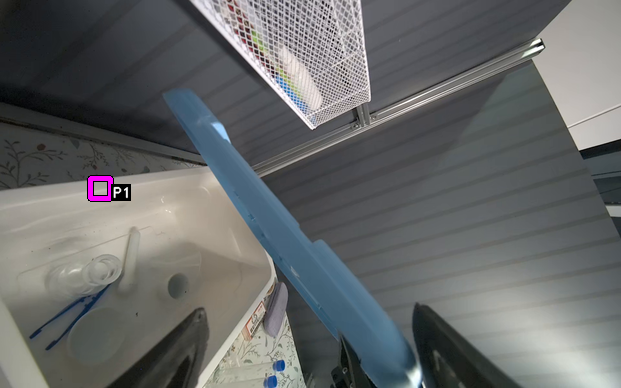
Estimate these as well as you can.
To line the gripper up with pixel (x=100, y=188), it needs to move 205 mm to the left.
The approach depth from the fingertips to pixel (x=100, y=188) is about 135 mm.
